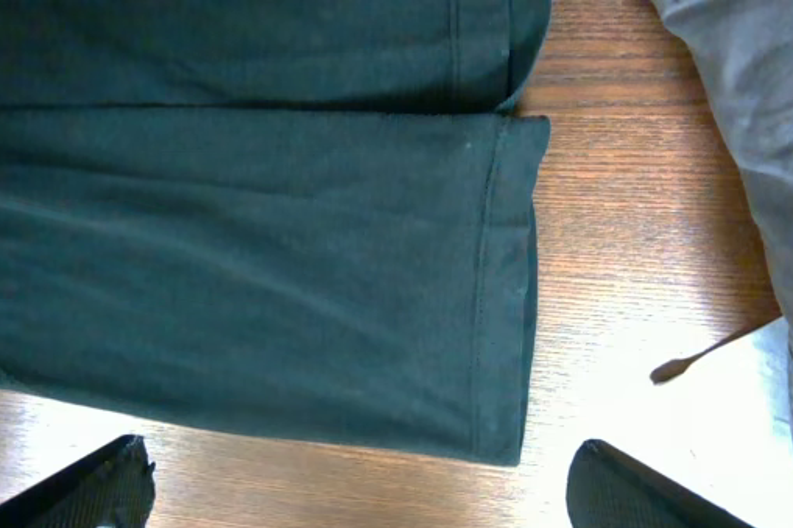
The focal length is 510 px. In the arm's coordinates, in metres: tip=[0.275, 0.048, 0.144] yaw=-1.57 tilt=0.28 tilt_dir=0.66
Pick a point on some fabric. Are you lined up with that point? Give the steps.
Fabric: at (175, 249)
Spot straight below the gripper: (417, 287)
Error right in the image: about -0.126 m
Error up in the image: about 0.013 m
Image right, in the arm's axes = (cos(yaw), sin(yaw)) = (cos(-1.57), sin(-1.57)) = (0.001, -1.000)
Image up, in the arm's axes = (-sin(yaw), cos(yaw)) = (1.000, 0.001)
Move = error right * image right + error up * image up = -0.126 * (0.001, -1.000) + 0.013 * (1.000, 0.001) = (0.013, 0.126) m
New position = tip + move = (0.275, 0.048) + (0.013, 0.126) = (0.288, 0.174) m
Distance to move = sqrt(0.013^2 + 0.126^2) = 0.127 m
Lined up (within 0.02 m)? 0.127 >= 0.02, so no
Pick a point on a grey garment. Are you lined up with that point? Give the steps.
Grey garment: at (775, 47)
Spot straight below the gripper: (417, 287)
Error right in the image: about 0.114 m
Error up in the image: about 0.093 m
Image right, in the arm's axes = (cos(yaw), sin(yaw)) = (cos(-1.57), sin(-1.57)) = (0.001, -1.000)
Image up, in the arm's axes = (-sin(yaw), cos(yaw)) = (1.000, 0.001)
Move = error right * image right + error up * image up = 0.114 * (0.001, -1.000) + 0.093 * (1.000, 0.001) = (0.093, -0.114) m
New position = tip + move = (0.275, 0.048) + (0.093, -0.114) = (0.368, -0.066) m
Distance to move = sqrt(0.093^2 + (-0.114)^2) = 0.147 m
Lined up (within 0.02 m)? 0.147 >= 0.02, so no
